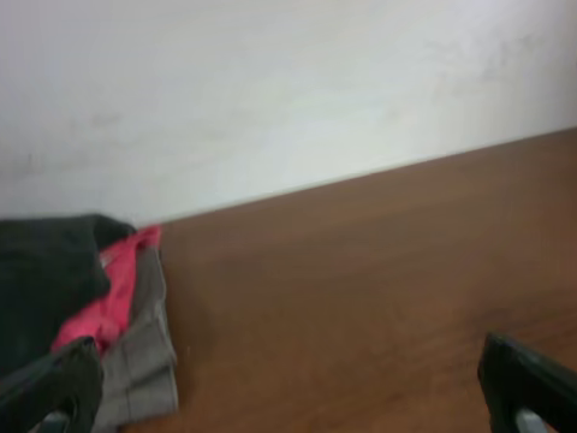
If the image were cropped to keep only x < width / 2, would the part of the black fabric at [10, 276] be cut out?
Answer: no
Suppose the cloth at [138, 360] gets bumped rightward in the photo. Does that move it toward the centre?
Answer: yes
Which image direction, right or left, takes a centred tool away from the cloth at [138, 360]?
Answer: right
Suppose the planner flips the frame vertically. Which side, left or right, holds the black fabric at [10, 276]?
Answer: left
